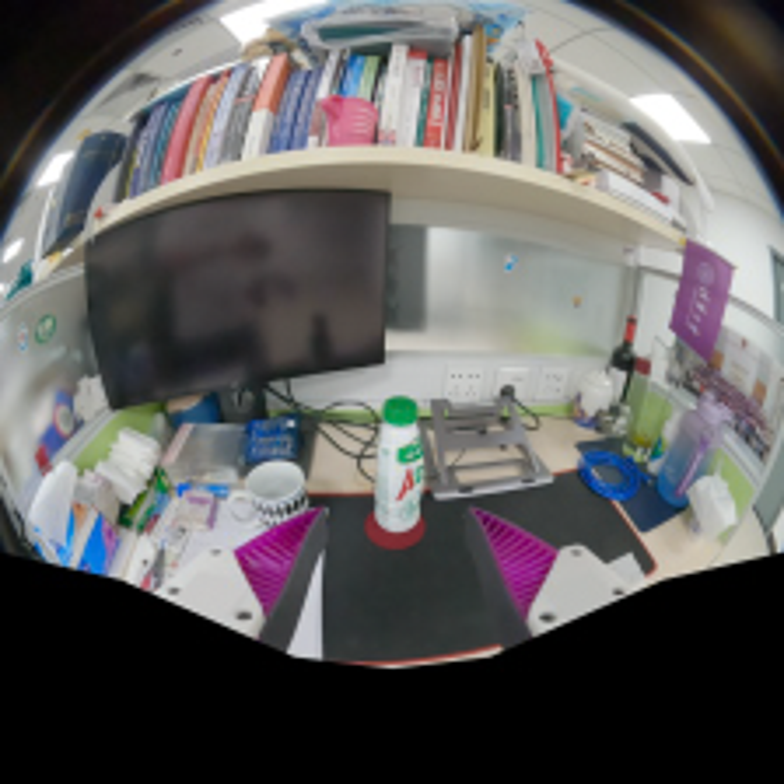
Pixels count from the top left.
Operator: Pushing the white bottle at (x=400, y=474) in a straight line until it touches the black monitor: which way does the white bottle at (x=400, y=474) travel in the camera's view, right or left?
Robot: Left.
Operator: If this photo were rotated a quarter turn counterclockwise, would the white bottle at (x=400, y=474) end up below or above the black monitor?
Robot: Above.
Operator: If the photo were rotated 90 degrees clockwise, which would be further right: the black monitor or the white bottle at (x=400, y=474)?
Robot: The black monitor.
